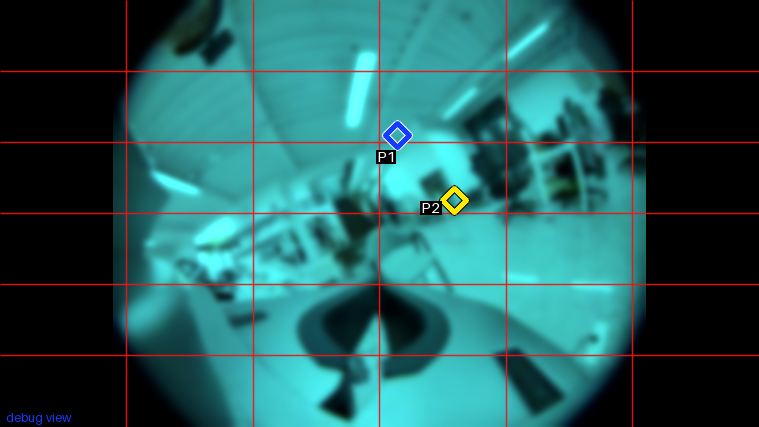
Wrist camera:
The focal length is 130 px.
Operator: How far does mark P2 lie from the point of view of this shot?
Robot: It's about 3.0 m away.
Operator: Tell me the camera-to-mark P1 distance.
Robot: I'd estimate 3.5 m.
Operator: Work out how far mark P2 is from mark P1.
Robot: Somewhere around 2.5 m.
